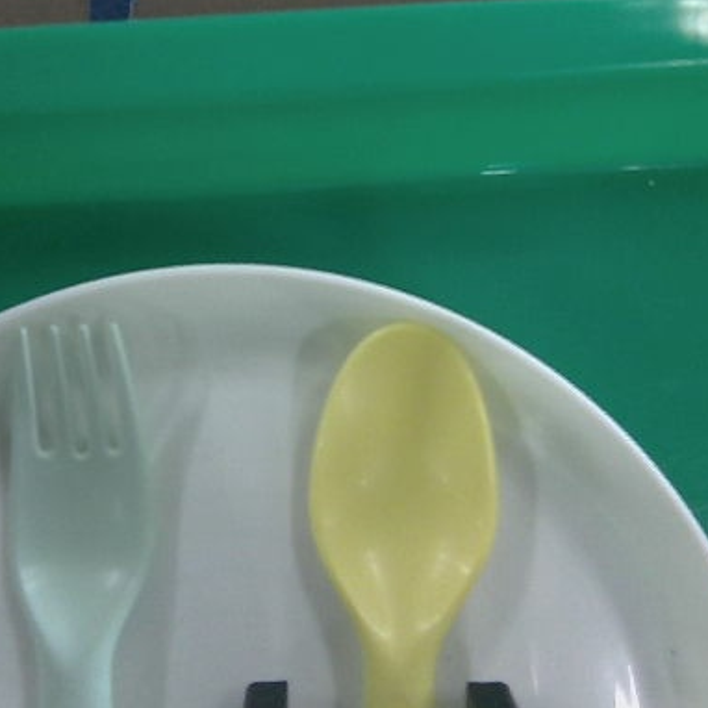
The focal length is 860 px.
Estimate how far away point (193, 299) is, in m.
0.156
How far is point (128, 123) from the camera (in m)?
0.152
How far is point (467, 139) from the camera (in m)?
0.165
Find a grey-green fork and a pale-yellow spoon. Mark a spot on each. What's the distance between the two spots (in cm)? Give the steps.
Grey-green fork: pixel (78, 545), depth: about 15.7 cm
Pale-yellow spoon: pixel (404, 495), depth: about 15.6 cm
Difference in the image plane: about 6.0 cm
Depth difference = 15.7 - 15.6 = 0.1 cm
Total distance = sqrt(difference in the image plane^2 + depth difference^2) = sqrt(6.0^2 + 0.1^2) = 6.0 cm
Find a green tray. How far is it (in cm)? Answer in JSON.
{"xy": [278, 117], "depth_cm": 15.3}
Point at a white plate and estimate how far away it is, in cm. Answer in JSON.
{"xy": [225, 564], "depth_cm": 16.2}
